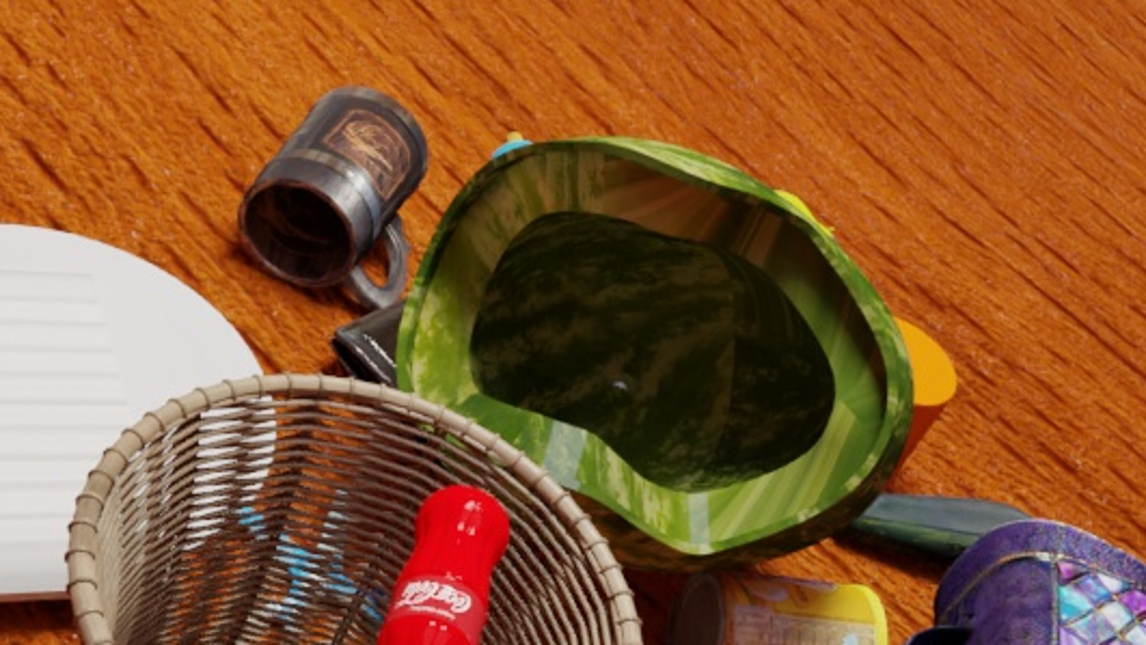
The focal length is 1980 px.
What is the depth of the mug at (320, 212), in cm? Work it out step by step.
Edges: (374, 89), (303, 287)
Real size ≈ 12.5 cm
Size in the image = √((374 - 303)² + (287 - 89)²) = 210 px
Distance = focal length · real size / size in the image = 1980 · 12.5 / 210 = 117.9 cm
